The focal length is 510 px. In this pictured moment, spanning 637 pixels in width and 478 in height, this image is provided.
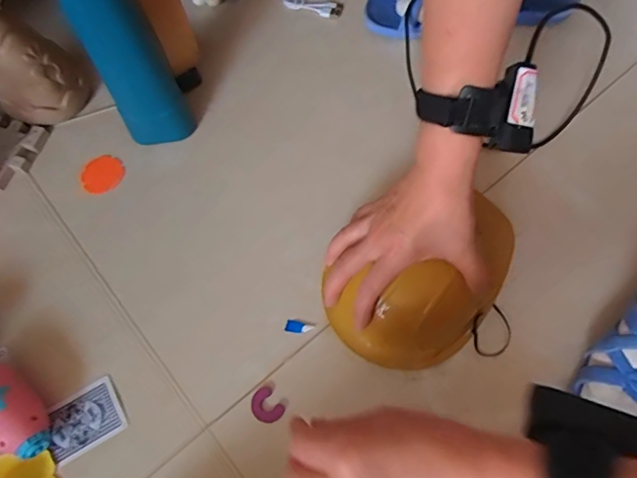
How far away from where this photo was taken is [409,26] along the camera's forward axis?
61.5cm

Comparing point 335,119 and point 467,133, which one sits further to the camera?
point 335,119

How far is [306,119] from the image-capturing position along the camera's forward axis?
24.66 inches

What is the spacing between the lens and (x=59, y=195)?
1.918 ft

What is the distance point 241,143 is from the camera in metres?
0.613

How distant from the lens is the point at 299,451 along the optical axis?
0.332 metres

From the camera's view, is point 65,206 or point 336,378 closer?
point 336,378

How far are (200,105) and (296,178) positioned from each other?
148 mm

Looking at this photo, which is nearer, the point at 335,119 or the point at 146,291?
the point at 146,291

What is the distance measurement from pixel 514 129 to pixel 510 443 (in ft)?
0.792

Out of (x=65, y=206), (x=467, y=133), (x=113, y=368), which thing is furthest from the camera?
(x=65, y=206)

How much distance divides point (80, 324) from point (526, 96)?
18.75 inches

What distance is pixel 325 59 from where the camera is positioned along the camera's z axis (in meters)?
0.654

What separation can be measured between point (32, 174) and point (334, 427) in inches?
18.96

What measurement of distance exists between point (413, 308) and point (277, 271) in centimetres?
15.5

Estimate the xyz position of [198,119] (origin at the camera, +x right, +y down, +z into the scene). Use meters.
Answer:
(-0.144, -0.143, 0.610)

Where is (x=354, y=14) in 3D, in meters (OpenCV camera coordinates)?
(0.048, -0.295, 0.669)

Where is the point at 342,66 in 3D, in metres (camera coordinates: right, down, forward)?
(0.031, -0.219, 0.647)

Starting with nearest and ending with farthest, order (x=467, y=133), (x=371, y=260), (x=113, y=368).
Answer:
(x=467, y=133)
(x=371, y=260)
(x=113, y=368)

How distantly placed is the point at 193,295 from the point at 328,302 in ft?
0.498

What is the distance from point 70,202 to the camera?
582 mm

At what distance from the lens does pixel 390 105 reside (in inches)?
24.23

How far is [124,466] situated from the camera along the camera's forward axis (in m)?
0.473
